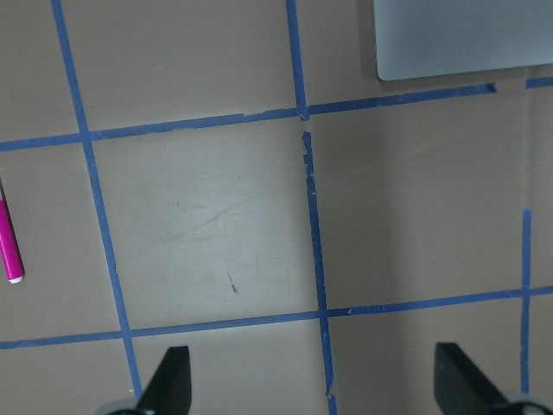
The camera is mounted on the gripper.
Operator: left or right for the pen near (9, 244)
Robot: Left.
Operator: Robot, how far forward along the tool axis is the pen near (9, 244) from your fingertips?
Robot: 0.296 meters.
